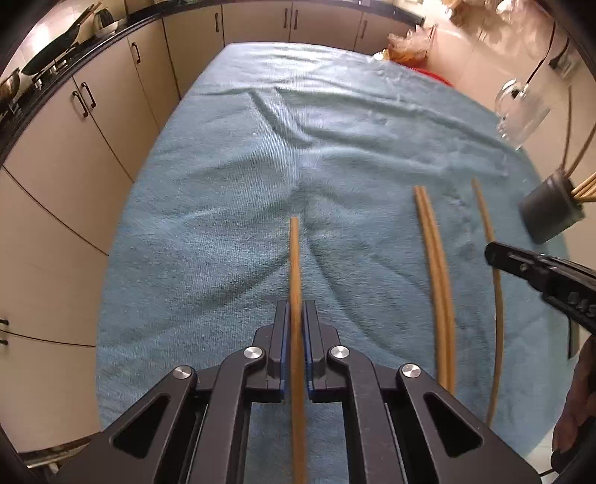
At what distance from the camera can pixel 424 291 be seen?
14.6 centimetres

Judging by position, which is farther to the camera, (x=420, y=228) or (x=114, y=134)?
(x=114, y=134)

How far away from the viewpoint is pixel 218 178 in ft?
0.537

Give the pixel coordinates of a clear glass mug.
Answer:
(522, 112)

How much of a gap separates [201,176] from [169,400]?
15.6cm

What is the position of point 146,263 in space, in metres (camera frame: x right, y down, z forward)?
(-0.101, 0.011, 0.131)

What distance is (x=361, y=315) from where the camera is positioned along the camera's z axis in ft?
0.447

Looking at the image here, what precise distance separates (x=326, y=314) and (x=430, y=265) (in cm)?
9.0

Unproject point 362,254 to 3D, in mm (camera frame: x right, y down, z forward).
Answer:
(45, 4, 152)

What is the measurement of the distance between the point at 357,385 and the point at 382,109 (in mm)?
287

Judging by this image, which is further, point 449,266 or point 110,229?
point 110,229

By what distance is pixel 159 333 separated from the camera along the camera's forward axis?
0.116 m

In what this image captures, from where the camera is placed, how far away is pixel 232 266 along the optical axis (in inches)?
5.49

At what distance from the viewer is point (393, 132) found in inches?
8.39

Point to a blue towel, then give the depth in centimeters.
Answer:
(224,209), 15.4 centimeters

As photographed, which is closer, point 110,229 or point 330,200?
point 330,200

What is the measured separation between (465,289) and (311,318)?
14.1 centimetres

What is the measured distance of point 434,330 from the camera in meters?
0.135

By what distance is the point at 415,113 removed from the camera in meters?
0.241
